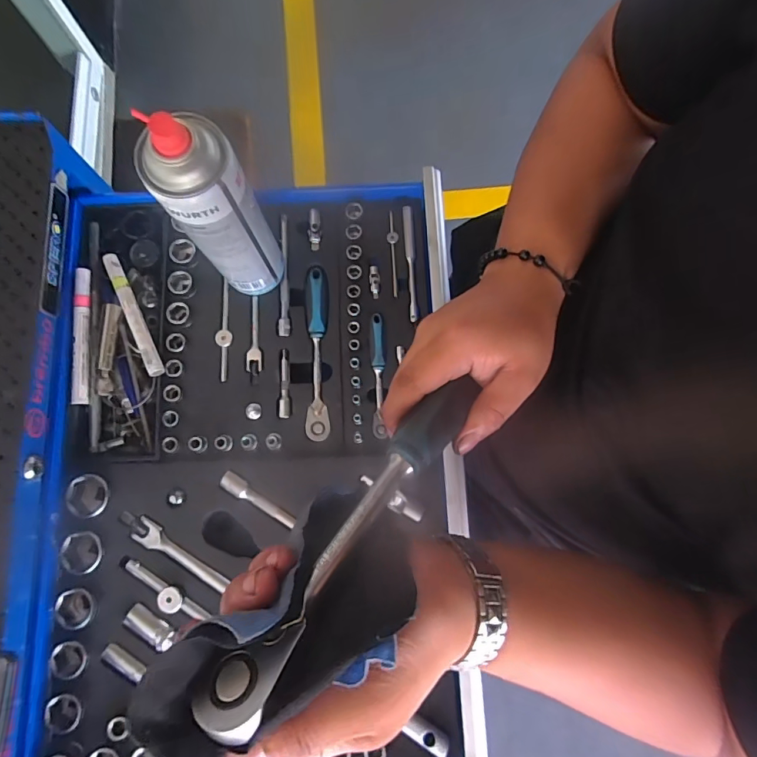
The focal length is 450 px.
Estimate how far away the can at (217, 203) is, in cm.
38.5
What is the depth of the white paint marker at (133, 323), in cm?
47.1
